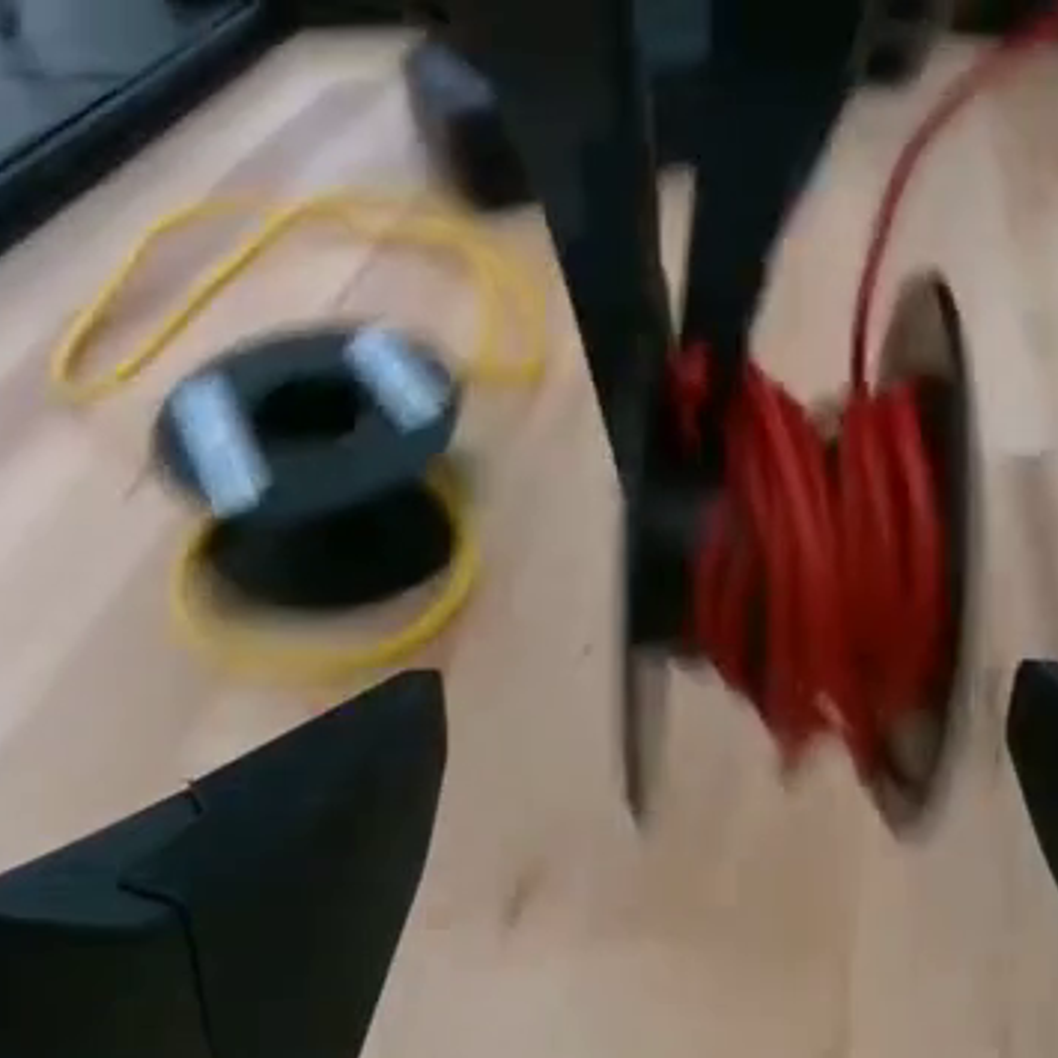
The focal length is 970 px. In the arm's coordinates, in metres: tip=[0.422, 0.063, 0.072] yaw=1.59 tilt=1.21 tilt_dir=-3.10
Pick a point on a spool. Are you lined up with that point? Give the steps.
Spool: at (835, 567)
Going straight down, the gripper lands at: (737, 713)
Gap right in the image ≈ 0.010 m
Gap up in the image ≈ 0.008 m
Image right, in the arm's axes = (cos(yaw), sin(yaw)) = (cos(1.59), sin(1.59)) = (-0.019, 1.000)
Image up, in the arm's axes = (-sin(yaw), cos(yaw)) = (-1.000, -0.019)
Move = gap right × image right + gap up × image up = 0.010 × (-0.019, 1.000) + 0.008 × (-1.000, -0.019) = (-0.008, 0.010) m
Goal = tip + move = (0.422, 0.063) + (-0.008, 0.010) = (0.414, 0.073) m
Length of the move = √((-0.008)² + 0.010²) = 0.013 m
Lined up (within 0.02 m)? 0.013 < 0.02, so yes
